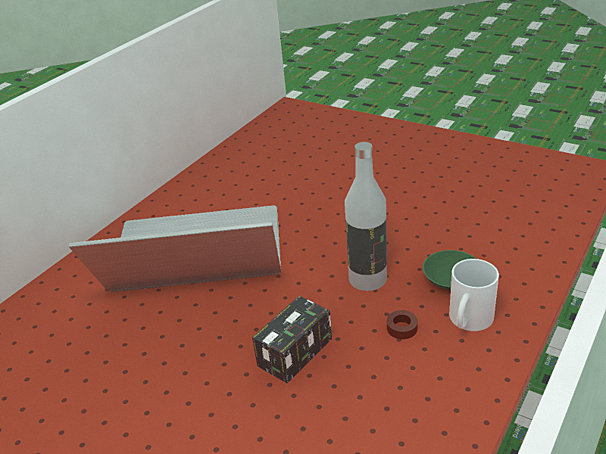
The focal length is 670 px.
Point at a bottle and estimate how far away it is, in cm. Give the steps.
Position in the image: (366, 225)
Edge pixels: (345, 216), (386, 216)
Size in the image = 386 - 345 = 41 px
True size ≈ 7.3 cm
Depth = focal length · true size / size in the image = 670 · 7.3 / 41 = 119.3 cm
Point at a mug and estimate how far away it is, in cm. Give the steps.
Position in the image: (473, 300)
Edge pixels: (469, 330), (476, 259)
Size in the image = √((476 - 469)² + (330 - 259)²) = 71 px
True size ≈ 12.7 cm
Depth = focal length · true size / size in the image = 670 · 12.7 / 71 = 119.8 cm
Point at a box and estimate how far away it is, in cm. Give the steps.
Position in the image: (292, 338)
Edge pixels: (261, 368), (322, 307)
Size in the image = √((322 - 261)² + (368 - 307)²) = 86 px
True size ≈ 14.9 cm
Depth = focal length · true size / size in the image = 670 · 14.9 / 86 = 116.1 cm
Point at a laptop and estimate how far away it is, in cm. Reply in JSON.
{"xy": [186, 250], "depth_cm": 122.7}
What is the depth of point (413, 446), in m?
1.02
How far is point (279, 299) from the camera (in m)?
1.31
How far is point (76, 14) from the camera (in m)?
4.39
